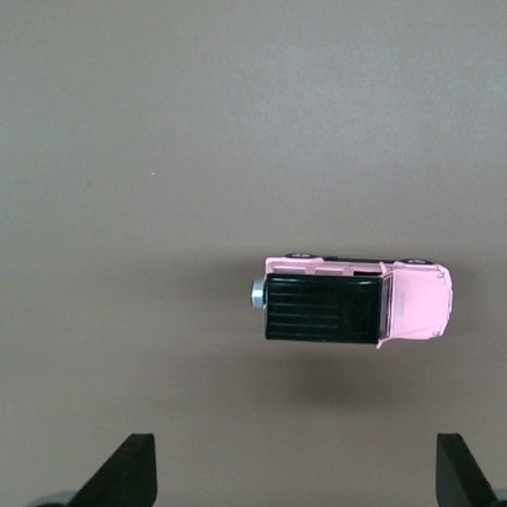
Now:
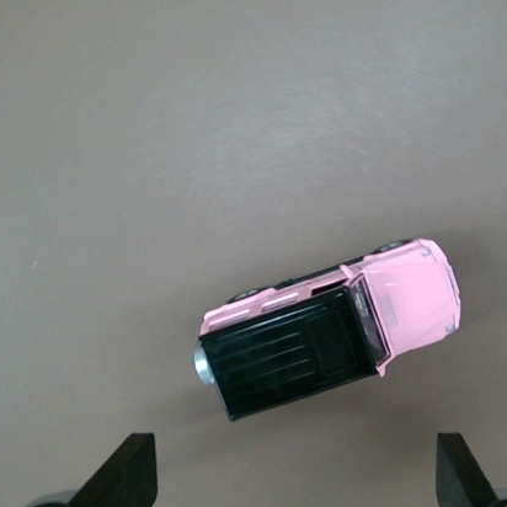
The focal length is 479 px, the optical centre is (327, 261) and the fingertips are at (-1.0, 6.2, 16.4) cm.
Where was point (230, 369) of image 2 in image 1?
[280, 304]
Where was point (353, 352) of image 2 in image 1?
[368, 324]
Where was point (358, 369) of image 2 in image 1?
[366, 336]
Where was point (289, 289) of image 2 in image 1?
[335, 264]
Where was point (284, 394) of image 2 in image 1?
[310, 334]
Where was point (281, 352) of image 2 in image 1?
[319, 305]
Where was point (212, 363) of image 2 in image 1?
[269, 294]
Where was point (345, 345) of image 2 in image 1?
[364, 317]
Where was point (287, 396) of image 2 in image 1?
[310, 337]
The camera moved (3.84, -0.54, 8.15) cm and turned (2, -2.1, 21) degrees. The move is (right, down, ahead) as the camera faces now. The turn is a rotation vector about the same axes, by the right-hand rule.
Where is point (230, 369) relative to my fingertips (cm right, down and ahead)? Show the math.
Same point in image 1: (280, 304)
Lens distortion: small
Corrected for the turn = (280, 304) rotated by (-2, 2.1, -21) degrees = (319, 331)
Disparity in x = 319 - 230 = 89 px
Pixels from centre = 319 - 327 = -8 px
Depth = (focal length * move right - pixels from centre * move ahead) / disparity = (479 * 3.84 - (-8) * 8.15) / 89 = (1839.36 - (-65.2)) / 89 = 1904.56 / 89 = 21.4 cm
Right of the camera = (x - centre x) * depth / focal length = (230 - 327) * 21.4 / 479 = -4.3 cm
Down from the camera = (y - centre y) * depth / focal length = (369 - 261) * 21.4 / 479 = 4.8 cm
Offset = (right, down, depth) - fingertips = (-4.3, 4.8, 21.4) - (-1.0, 6.2, 16.4) = (-3.3, -1.4, 5.0) cm
Between the fingers? no
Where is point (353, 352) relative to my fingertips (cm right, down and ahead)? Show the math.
Same point in image 1: (368, 324)
Lens distortion: small
Corrected for the turn = (368, 324) rotated by (-2, 2.1, -21) degrees = (409, 319)
Disparity in x = 409 - 353 = 56 px
Pixels from centre = 409 - 327 = 82 px
Depth = (focal length * move right - pixels from centre * move ahead) / disparity = (479 * 3.84 - 82 * 8.15) / 56 = (1839.36 - 668.3) / 56 = 1171.06 / 56 = 20.9 cm
Right of the camera = (x - centre x) * depth / focal length = (353 - 327) * 20.9 / 479 = 1.1 cm
Down from the camera = (y - centre y) * depth / focal length = (352 - 261) * 20.9 / 479 = 4.0 cm
Offset = (right, down, depth) - fingertips = (1.1, 4.0, 20.9) - (-1.0, 6.2, 16.4) = (2.1, -2.2, 4.5) cm
Between the fingers? no
